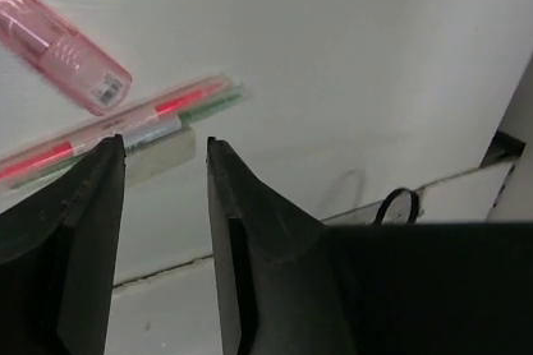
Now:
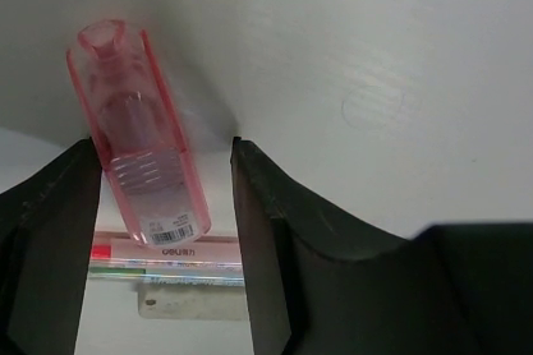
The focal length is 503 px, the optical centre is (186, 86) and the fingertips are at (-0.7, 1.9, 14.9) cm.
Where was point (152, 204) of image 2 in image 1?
[83, 77]
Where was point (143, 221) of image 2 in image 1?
[86, 93]
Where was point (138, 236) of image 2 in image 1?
[91, 105]
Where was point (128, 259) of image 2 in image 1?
[85, 142]
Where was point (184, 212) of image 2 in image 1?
[106, 72]
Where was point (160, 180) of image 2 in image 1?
[76, 58]
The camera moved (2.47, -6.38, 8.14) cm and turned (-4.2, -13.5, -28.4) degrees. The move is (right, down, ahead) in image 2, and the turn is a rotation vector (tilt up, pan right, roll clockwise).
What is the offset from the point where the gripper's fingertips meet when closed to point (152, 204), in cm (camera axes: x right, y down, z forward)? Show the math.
Same point in image 1: (83, 77)
Lens distortion: small
Corrected for the turn = (83, 77) rotated by (4.2, 13.5, 28.4) degrees = (223, 23)
Parallax in y = 23 − 204 = -181 px
Pixels from centre = 23 − 86 = -63 px
Depth = (focal length × move down − pixels from centre × move ahead) ÷ parallax = (503 × (-6.38) − (-63) × 8.14) ÷ (-181) = (-3209.14 − (-512.82)) ÷ (-181) = -2696.32 ÷ (-181) = 14.9 cm
Right of the camera = (x − centre x) × depth ÷ focal length = (152 − 186) × 14.9 ÷ 503 = -1.0 cm
Down from the camera = (y − centre y) × depth ÷ focal length = (204 − 86) × 14.9 ÷ 503 = 3.5 cm
From the fingertips = (right, down, depth) − fingertips = (-1.0, 3.5, 14.9) − (-0.7, 1.9, 14.9) = (-0.3, 1.6, 0.0) cm
Between the fingers? maybe
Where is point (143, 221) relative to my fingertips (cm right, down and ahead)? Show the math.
Same point in image 1: (86, 93)
Lens distortion: small
Corrected for the turn = (86, 93) rotated by (4.2, 13.5, 28.4) degrees = (218, 38)
Parallax in y = 38 − 221 = -183 px
Pixels from centre = 38 − 86 = -48 px
Depth = (focal length × move down − pixels from centre × move ahead) ÷ parallax = (503 × (-6.38) − (-48) × 8.14) ÷ (-183) = (-3209.14 − (-390.72)) ÷ (-183) = -2818.42 ÷ (-183) = 15.4 cm
Right of the camera = (x − centre x) × depth ÷ focal length = (143 − 186) × 15.4 ÷ 503 = -1.3 cm
Down from the camera = (y − centre y) × depth ÷ focal length = (221 − 86) × 15.4 ÷ 503 = 4.1 cm
From the fingertips = (right, down, depth) − fingertips = (-1.3, 4.1, 15.4) − (-0.7, 1.9, 14.9) = (-0.6, 2.2, 0.5) cm
Between the fingers? no
